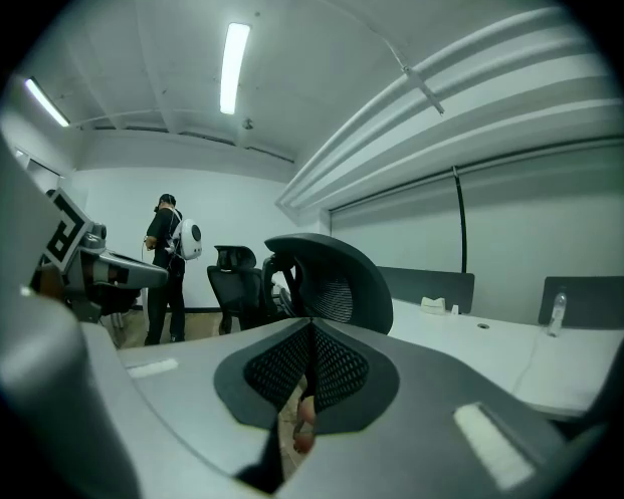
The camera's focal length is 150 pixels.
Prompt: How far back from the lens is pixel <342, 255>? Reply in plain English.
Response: Along the camera's viewing axis, pixel <342, 255> is 184 millimeters out.

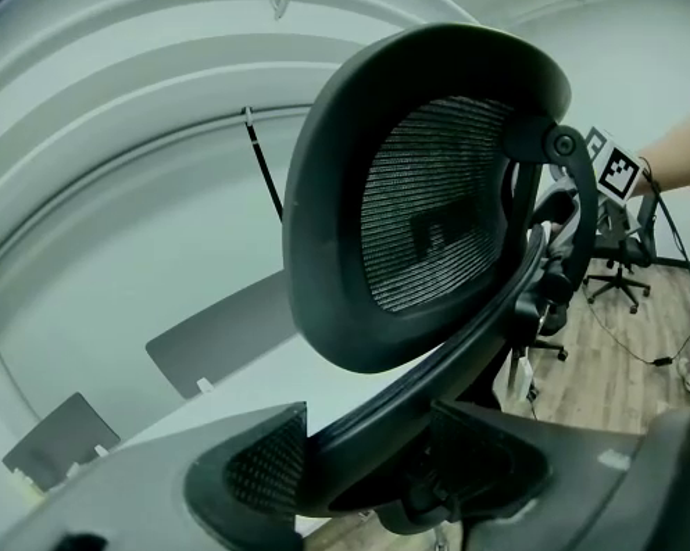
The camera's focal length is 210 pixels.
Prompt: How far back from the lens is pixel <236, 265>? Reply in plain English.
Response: Along the camera's viewing axis, pixel <236, 265> is 914 millimeters out.

